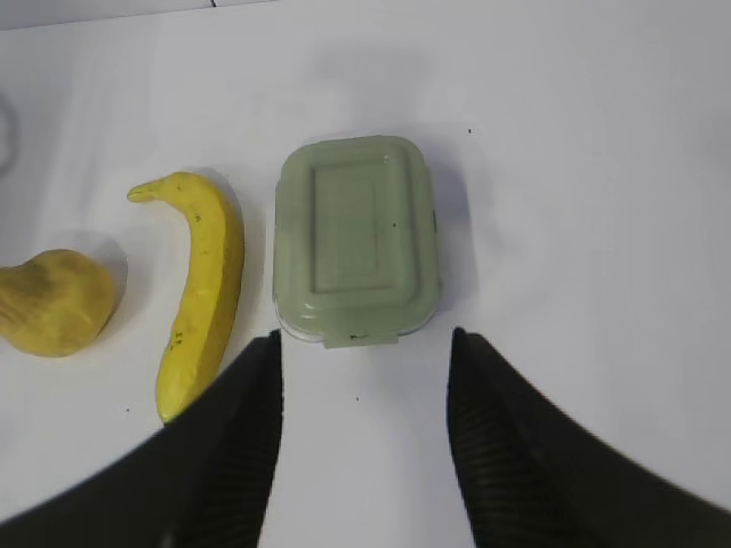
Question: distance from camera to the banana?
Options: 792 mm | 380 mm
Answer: 380 mm

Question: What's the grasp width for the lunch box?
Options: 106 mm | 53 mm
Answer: 106 mm

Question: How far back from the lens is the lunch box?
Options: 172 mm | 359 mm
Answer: 359 mm

